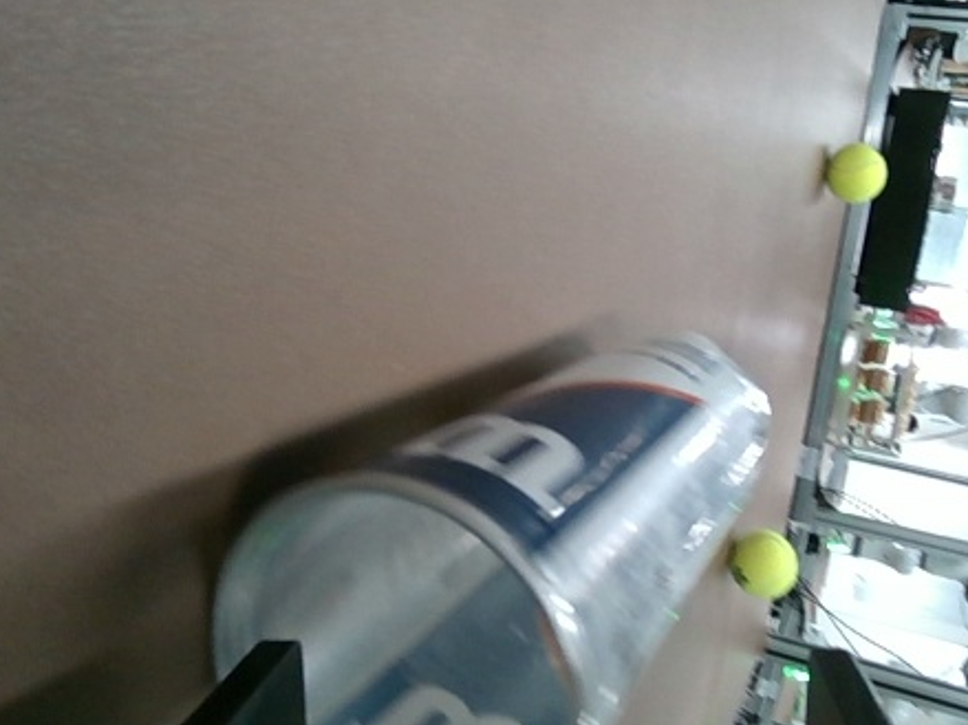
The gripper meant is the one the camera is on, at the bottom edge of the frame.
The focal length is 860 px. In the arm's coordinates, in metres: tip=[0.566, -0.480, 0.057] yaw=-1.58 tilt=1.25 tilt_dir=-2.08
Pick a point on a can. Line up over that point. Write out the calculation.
Can: at (479, 589)
Where the gripper would land: (557, 696)
Error right in the image ≈ 0.007 m, after correcting for the viewing angle (in raw pixels, the point is left of the landing spot)
Error up in the image ≈ 0.015 m
Image right, in the arm's axes = (cos(yaw), sin(yaw)) = (cos(-1.58), sin(-1.58)) = (-0.009, -1.000)
Image up, in the arm's axes = (-sin(yaw), cos(yaw)) = (1.000, -0.009)
Move = error right × image right + error up × image up = 0.007 × (-0.009, -1.000) + 0.015 × (1.000, -0.009) = (0.015, -0.007) m
Target = tip + move = (0.566, -0.480) + (0.015, -0.007) = (0.581, -0.487) m
Distance to move = √(0.015² + (-0.007)²) = 0.017 m
Lined up before the move (within 0.02 m)? 0.017 < 0.02, so yes
